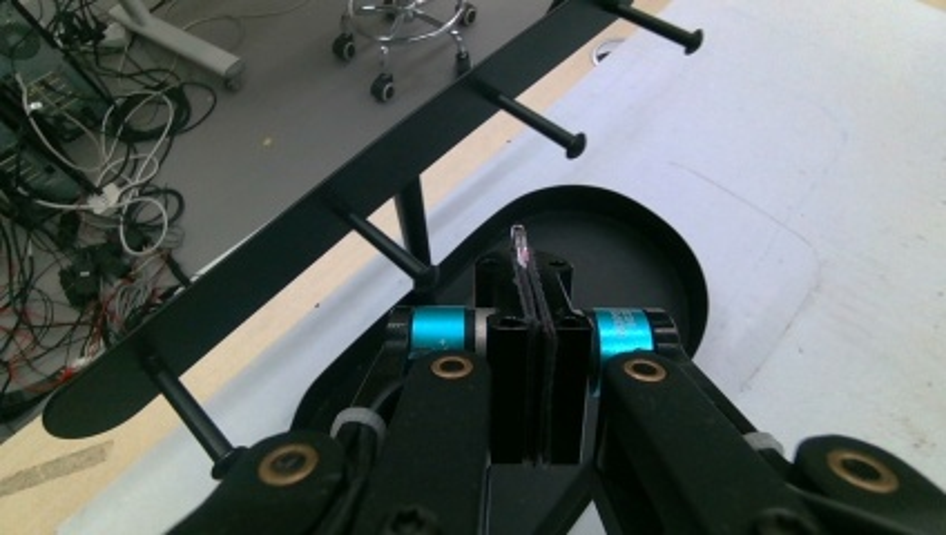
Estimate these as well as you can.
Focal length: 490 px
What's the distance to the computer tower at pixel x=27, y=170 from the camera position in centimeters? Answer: 114.2 centimeters
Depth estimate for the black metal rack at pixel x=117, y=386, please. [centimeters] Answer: 12.5 centimeters
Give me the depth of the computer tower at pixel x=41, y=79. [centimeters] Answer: 115.8 centimeters
